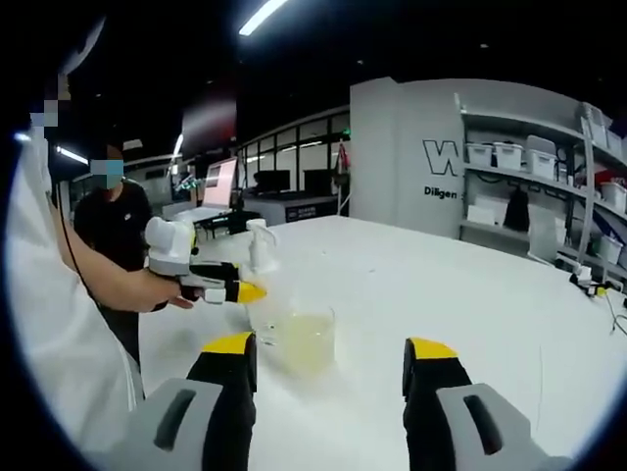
The vector from the surface at (405, 305) to the surface at (151, 171) has a length of 5.4 m.
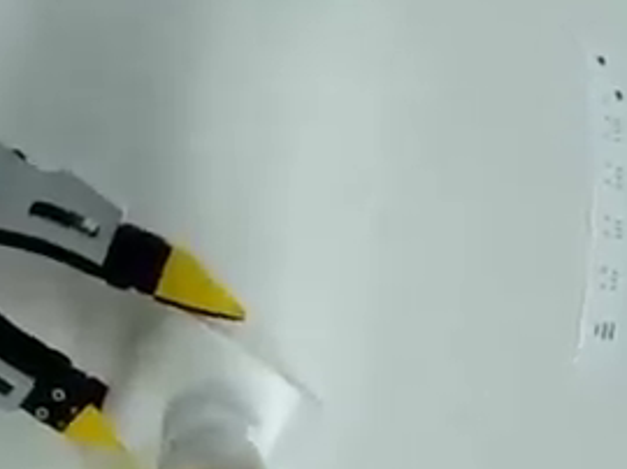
The vector from the surface at (402, 15) to the surface at (509, 91) has a length of 0.1 m.
